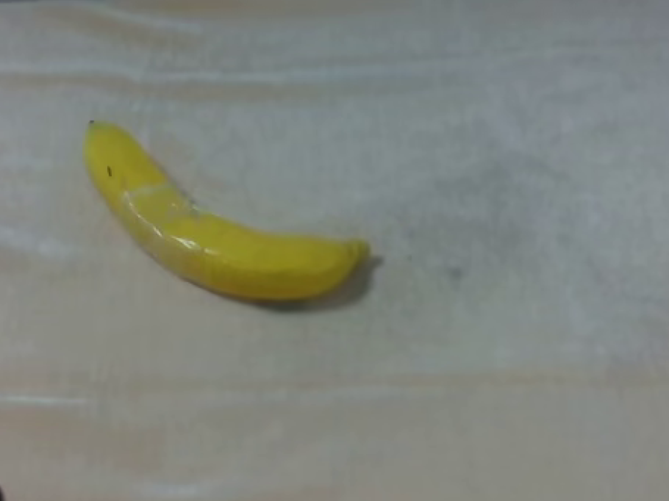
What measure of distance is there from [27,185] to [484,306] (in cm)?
26.7

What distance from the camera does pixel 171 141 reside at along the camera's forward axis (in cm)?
54.5

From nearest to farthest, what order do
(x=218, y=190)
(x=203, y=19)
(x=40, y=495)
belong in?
1. (x=40, y=495)
2. (x=218, y=190)
3. (x=203, y=19)

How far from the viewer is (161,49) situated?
2.014 ft

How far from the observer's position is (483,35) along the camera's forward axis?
24.83 inches

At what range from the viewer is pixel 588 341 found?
0.437m

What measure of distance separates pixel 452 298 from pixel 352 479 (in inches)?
4.66

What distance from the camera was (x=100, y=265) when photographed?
46.9cm

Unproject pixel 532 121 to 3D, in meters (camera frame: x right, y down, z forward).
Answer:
(0.124, -0.081, 0.563)

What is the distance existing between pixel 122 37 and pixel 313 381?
0.321m

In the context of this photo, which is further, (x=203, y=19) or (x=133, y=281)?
(x=203, y=19)

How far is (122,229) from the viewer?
1.595 feet

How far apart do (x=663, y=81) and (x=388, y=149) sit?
194 millimetres

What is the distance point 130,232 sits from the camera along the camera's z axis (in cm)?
46.8

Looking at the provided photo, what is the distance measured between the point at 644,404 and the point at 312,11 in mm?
378

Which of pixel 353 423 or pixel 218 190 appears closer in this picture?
pixel 353 423

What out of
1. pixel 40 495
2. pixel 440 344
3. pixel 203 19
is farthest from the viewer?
pixel 203 19

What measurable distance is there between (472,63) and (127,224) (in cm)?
27.0

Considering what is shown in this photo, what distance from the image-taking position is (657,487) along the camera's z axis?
0.381m

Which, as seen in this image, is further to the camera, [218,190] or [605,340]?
[218,190]

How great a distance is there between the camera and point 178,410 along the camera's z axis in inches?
15.97

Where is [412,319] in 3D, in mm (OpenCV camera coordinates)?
(39, 35, 447)

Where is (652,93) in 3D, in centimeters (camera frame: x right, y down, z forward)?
(20.3, -10.0, 58.3)
